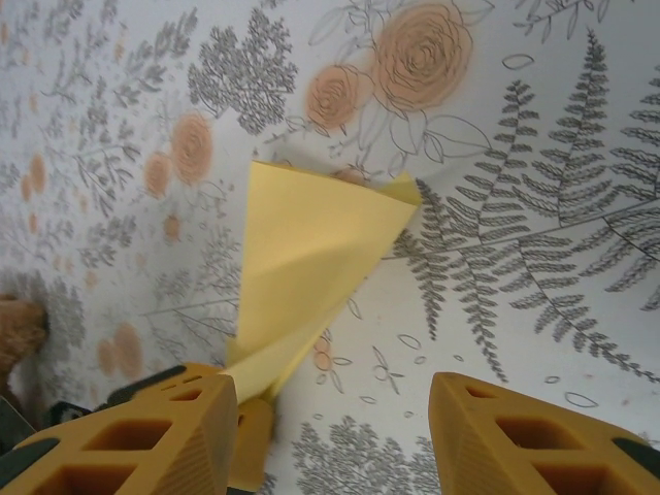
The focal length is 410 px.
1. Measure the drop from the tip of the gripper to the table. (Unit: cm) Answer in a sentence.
I'd estimate 7.2 cm.
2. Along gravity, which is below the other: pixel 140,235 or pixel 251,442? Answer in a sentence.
It's pixel 140,235.
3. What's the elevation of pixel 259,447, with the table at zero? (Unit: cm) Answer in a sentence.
Its height is 2.1 cm.
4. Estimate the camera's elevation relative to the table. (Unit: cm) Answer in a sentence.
It's 14.4 cm up.
